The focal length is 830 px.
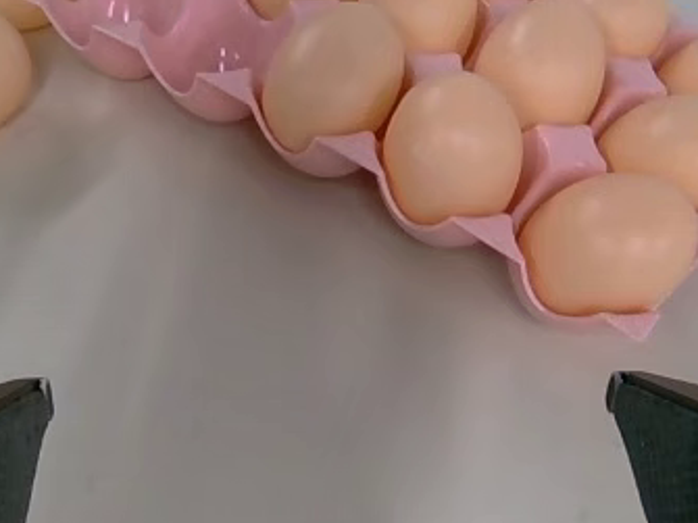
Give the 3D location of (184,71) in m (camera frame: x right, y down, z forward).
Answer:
(-0.056, -0.064, 0.282)

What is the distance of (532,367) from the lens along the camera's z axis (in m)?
0.242

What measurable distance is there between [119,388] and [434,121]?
0.376 feet

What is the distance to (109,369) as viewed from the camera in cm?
22.9

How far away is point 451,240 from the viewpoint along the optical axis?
24.4 cm

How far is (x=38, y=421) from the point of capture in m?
0.096

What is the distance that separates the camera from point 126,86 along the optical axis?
303mm

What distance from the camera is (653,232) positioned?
22.0 centimetres

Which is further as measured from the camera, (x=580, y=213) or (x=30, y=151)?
(x=30, y=151)

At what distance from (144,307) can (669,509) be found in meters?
0.184

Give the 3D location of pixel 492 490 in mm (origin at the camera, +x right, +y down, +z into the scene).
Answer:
(37, 60, 213)

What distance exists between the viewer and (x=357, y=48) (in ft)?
0.823

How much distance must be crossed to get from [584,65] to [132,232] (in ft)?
0.495

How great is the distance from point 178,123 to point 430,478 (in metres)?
0.157

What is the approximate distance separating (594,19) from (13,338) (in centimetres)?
20.5

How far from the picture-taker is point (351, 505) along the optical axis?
20.6 cm

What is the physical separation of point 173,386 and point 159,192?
7.8 centimetres

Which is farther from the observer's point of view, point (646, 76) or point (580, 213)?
point (646, 76)

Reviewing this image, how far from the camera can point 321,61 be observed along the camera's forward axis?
25.0 centimetres

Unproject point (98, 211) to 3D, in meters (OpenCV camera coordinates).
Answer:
(-0.082, -0.016, 0.269)
